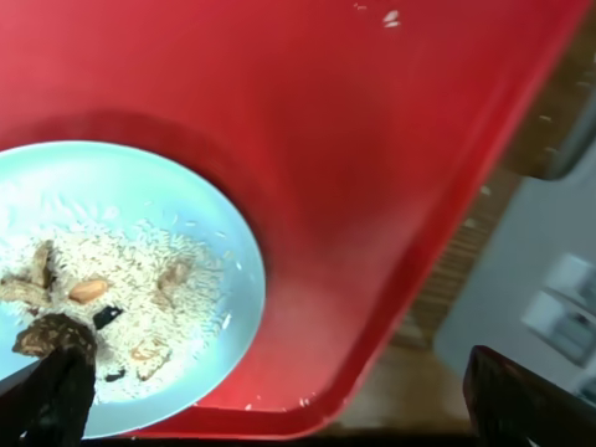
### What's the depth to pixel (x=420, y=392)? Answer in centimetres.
Maybe 36.9 centimetres.

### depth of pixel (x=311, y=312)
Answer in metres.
Somewhere near 0.284 metres.

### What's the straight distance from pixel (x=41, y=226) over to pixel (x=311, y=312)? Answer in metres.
0.175 metres

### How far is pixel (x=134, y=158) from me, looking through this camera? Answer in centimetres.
19.1 centimetres, roughly.

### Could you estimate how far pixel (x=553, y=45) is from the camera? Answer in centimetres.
About 25.7 centimetres.

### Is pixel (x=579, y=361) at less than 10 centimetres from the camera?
no

